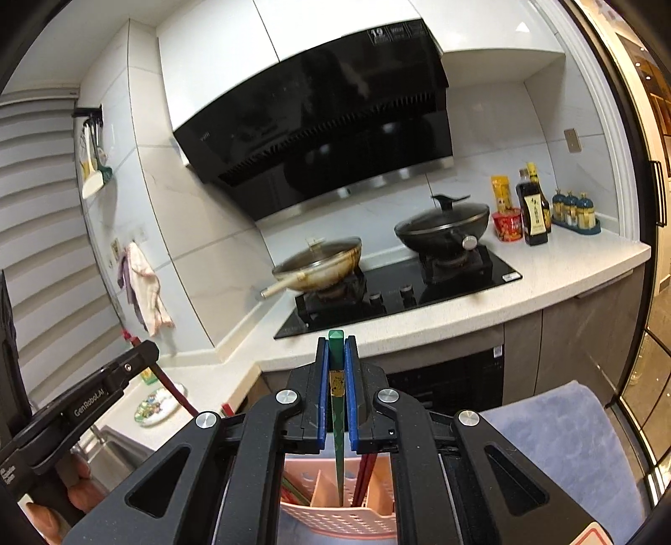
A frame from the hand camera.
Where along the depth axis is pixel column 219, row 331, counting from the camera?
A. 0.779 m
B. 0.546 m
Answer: A
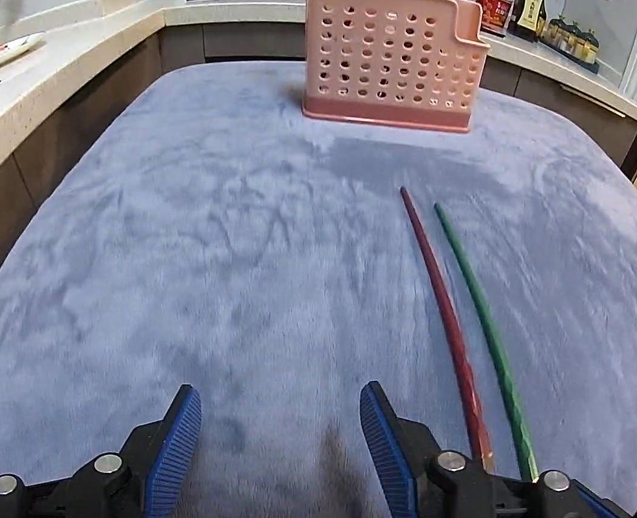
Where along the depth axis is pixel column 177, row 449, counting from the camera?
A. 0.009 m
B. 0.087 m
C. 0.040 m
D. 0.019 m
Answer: B
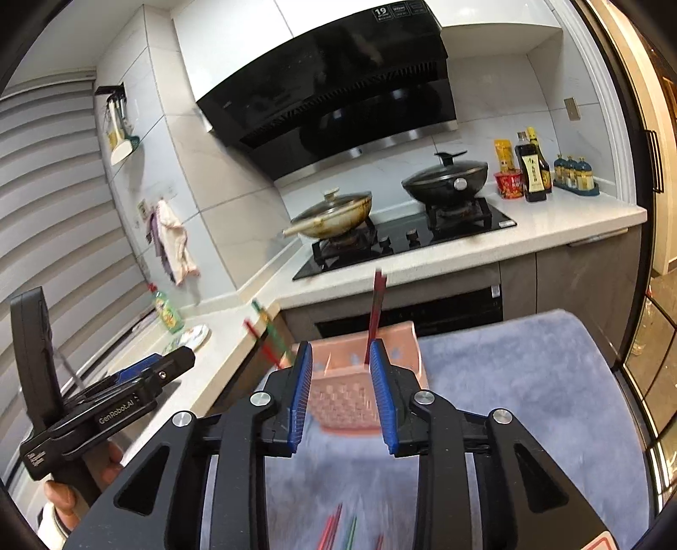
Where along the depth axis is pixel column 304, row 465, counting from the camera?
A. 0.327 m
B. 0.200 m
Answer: A
